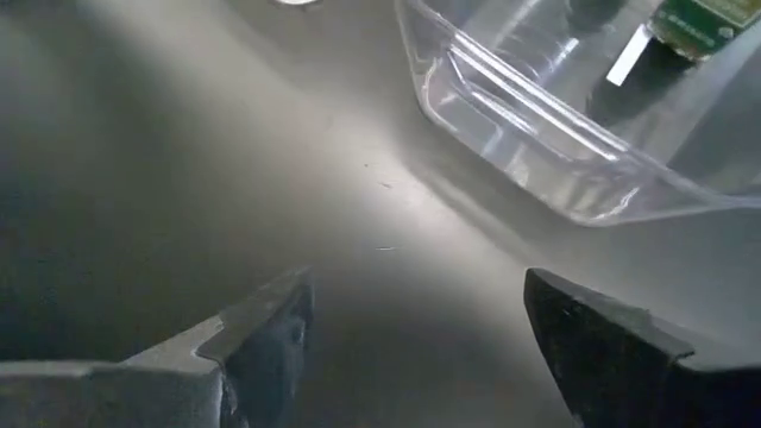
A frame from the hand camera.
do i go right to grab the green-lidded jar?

yes

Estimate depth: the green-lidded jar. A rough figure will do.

21 centimeters

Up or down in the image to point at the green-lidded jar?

up

